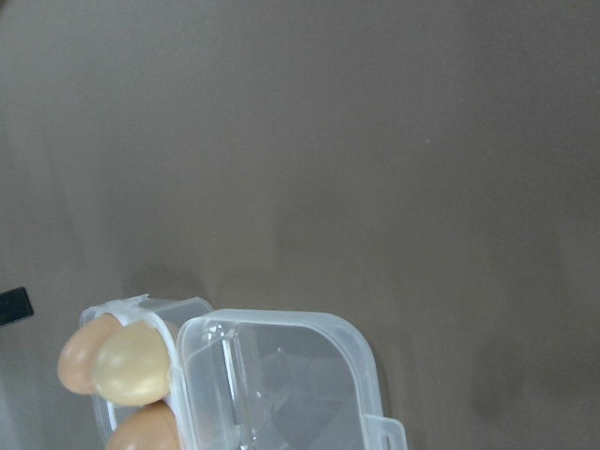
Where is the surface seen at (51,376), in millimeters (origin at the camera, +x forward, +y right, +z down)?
(446, -255, 155)

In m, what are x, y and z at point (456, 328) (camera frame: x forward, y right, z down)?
(0.159, 0.058, 0.038)

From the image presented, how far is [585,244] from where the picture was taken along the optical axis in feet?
0.425

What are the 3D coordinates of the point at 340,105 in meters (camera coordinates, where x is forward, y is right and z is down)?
(0.176, 0.016, -0.049)

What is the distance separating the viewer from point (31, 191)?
1.315ft

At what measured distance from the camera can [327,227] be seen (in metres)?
0.190

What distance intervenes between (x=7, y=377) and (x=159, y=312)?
45.2cm

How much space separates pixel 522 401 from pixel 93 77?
1.016ft

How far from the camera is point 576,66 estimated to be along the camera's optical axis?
124 millimetres

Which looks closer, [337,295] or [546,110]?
[546,110]

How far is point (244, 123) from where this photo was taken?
8.36 inches

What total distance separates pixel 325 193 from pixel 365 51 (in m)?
0.059

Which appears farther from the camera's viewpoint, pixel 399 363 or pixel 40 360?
pixel 40 360

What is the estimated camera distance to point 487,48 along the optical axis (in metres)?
0.138

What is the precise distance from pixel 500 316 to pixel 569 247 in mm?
32

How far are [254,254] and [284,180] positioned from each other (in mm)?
44

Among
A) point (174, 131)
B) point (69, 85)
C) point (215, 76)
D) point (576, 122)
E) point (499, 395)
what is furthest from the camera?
point (69, 85)

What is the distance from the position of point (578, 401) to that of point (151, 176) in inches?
9.50

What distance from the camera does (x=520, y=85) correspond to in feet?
0.439

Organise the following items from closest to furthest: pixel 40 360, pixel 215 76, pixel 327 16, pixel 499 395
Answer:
pixel 499 395 < pixel 327 16 < pixel 215 76 < pixel 40 360

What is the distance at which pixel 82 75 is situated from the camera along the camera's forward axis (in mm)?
307

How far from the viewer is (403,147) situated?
162mm

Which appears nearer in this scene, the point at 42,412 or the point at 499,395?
the point at 499,395
